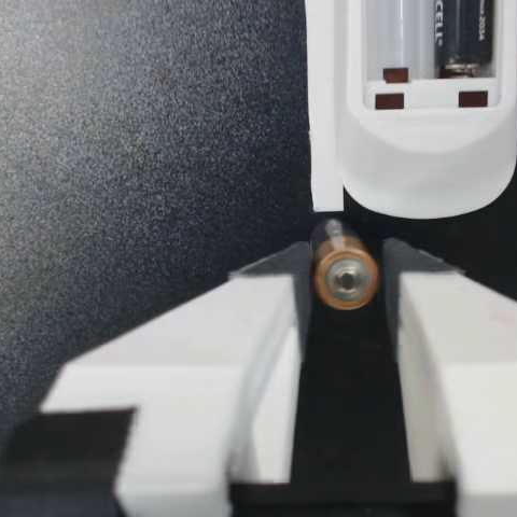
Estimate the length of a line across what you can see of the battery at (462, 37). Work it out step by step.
Physical span ~ 1.4 cm
Edge pixels: (434, 37), (492, 37)
Span in pixels = 492 - 434 = 58 px
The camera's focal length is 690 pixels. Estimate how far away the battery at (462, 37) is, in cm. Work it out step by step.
Depth = focal length * physical span / span in pixels = 690 * 1.4 / 58 = 16.7 cm
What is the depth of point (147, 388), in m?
0.066
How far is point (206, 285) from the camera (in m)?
0.200
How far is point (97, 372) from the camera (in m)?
0.068
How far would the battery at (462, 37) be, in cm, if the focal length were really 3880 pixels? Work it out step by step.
Depth = focal length * physical span / span in pixels = 3880 * 1.4 / 58 = 93.7 cm
